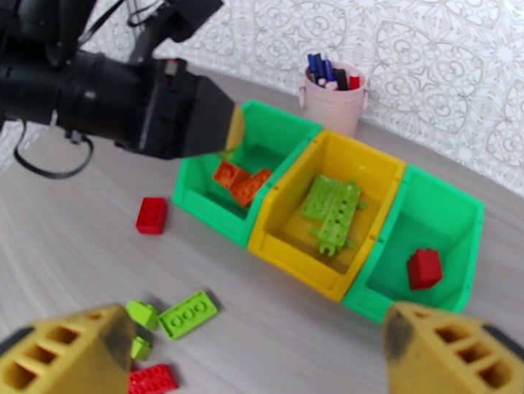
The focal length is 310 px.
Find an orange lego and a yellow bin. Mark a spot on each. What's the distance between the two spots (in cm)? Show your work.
Orange lego: at (244, 192), depth ≈ 41.1 cm
Yellow bin: at (345, 152), depth ≈ 38.5 cm
Gap in the image plane ≈ 14.2 cm
Depth gap = 41.1 - 38.5 = 2.6 cm
Total distance = √(gap in the image plane² + depth gap²) = √(14.2² + 2.6²) = 14.4 cm
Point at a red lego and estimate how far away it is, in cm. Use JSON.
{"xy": [425, 272], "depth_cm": 29.3}
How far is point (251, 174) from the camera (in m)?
0.443
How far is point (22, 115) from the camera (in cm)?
14.2
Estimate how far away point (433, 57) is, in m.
0.390
